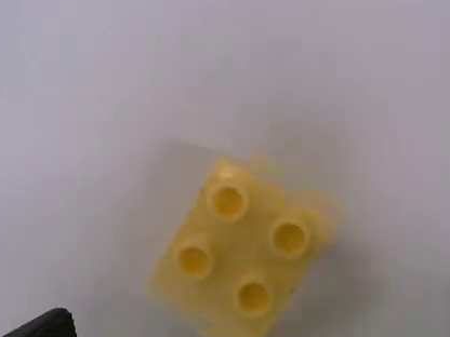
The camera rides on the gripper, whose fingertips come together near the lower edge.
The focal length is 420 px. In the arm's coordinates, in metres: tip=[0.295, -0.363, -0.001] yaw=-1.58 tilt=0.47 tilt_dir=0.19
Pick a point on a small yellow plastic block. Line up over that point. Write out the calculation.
Small yellow plastic block: at (243, 247)
Spot straight below the gripper: (280, 322)
Error right in the picture ≈ -0.008 m
Error up in the picture ≈ 0.018 m
Picture right, in the arm's axes = (cos(yaw), sin(yaw)) = (cos(-1.58), sin(-1.58)) = (-0.009, -1.000)
Picture up, in the arm's axes = (-sin(yaw), cos(yaw)) = (1.000, -0.009)
Move = error right × picture right + error up × picture up = -0.008 × (-0.009, -1.000) + 0.018 × (1.000, -0.009) = (0.018, 0.008) m
Target = tip + move = (0.295, -0.363) + (0.018, 0.008) = (0.313, -0.355) m
Distance to move = √(0.018² + 0.008²) = 0.01970 m
Already lined up (within 0.02 m)? 0.01970 < 0.02, so yes
